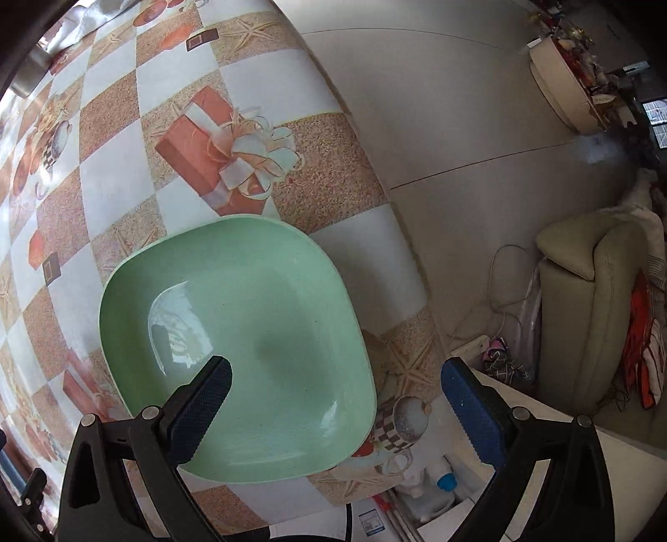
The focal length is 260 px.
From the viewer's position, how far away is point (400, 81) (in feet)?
1.27

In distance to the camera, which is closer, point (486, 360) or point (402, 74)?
point (402, 74)

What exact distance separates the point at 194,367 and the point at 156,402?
38mm

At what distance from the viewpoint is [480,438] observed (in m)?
0.07

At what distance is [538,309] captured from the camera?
1.828ft

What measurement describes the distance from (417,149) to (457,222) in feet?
0.54

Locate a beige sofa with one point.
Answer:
(600,300)

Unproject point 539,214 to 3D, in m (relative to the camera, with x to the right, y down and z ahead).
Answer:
(0.565, -0.194, 0.537)

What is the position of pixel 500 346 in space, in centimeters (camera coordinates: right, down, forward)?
(43.3, 16.2, 57.1)

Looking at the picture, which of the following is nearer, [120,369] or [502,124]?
[120,369]

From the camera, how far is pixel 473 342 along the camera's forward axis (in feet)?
1.77

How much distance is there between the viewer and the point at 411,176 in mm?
424

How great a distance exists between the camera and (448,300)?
0.49 m

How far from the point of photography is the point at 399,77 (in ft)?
1.27

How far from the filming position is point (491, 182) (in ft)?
1.57

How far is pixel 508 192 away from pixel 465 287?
0.27 meters

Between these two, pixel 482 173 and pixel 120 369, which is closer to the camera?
pixel 120 369

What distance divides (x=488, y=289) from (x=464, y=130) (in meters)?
0.36
